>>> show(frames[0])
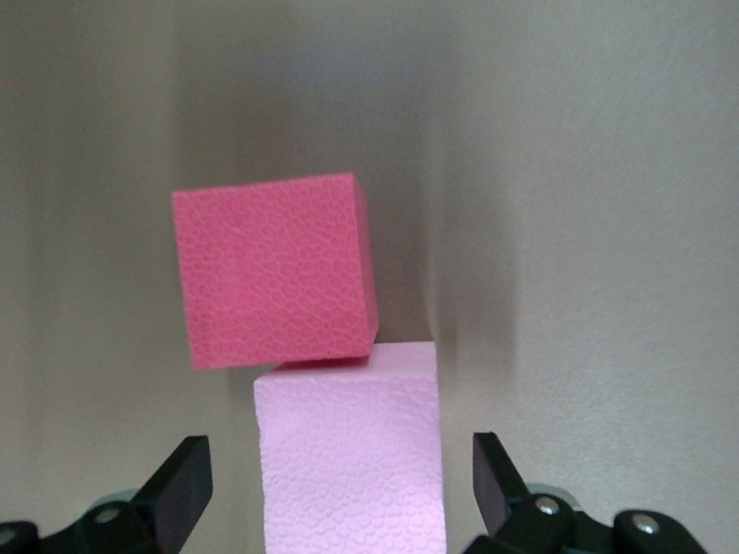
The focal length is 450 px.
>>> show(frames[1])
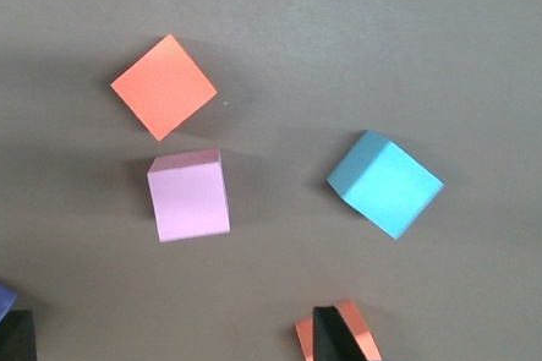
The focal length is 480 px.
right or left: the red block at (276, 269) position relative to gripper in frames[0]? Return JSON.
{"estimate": "left"}
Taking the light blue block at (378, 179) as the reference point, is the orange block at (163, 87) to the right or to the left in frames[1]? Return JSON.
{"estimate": "left"}
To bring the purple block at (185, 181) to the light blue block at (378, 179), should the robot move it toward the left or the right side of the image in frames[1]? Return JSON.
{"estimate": "right"}
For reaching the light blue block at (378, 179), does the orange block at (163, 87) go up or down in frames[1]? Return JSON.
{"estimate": "down"}
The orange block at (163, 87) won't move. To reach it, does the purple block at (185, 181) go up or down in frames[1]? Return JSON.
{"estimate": "up"}
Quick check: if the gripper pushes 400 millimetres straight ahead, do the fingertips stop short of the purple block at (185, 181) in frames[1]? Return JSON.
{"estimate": false}
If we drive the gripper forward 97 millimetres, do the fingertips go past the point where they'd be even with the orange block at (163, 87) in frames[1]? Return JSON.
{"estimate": false}
